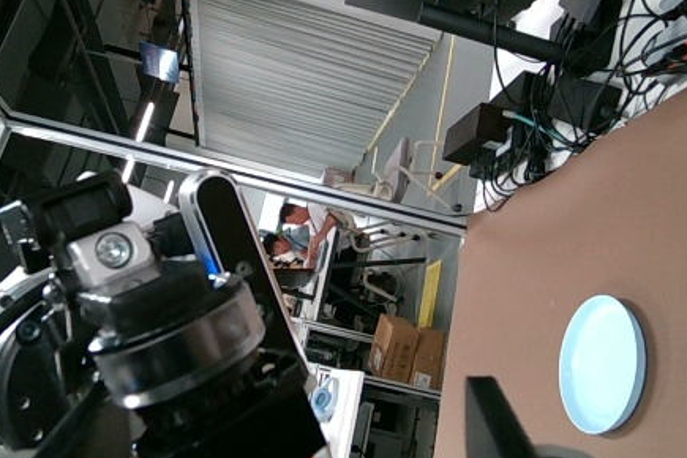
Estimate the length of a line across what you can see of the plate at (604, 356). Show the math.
Actual span ~ 18.0 cm
Edges: (602, 296), (602, 431)
Span in the image = 431 - 296 = 135 px
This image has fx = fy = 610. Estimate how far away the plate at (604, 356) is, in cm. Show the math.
Depth = focal length * actual span / span in the image = 610 * 18.0 / 135 = 81.3 cm
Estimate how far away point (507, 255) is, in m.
1.254
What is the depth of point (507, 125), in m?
1.300
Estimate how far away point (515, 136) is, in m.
1.277
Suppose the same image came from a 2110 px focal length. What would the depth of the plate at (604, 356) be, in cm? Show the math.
Depth = focal length * actual span / span in the image = 2110 * 18.0 / 135 = 281.3 cm
